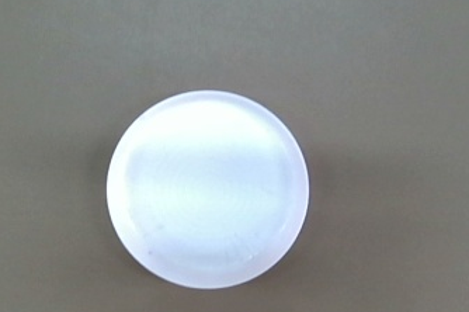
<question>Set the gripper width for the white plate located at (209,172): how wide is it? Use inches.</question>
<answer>7.3 in</answer>
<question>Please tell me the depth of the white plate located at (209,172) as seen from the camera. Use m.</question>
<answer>0.508 m</answer>
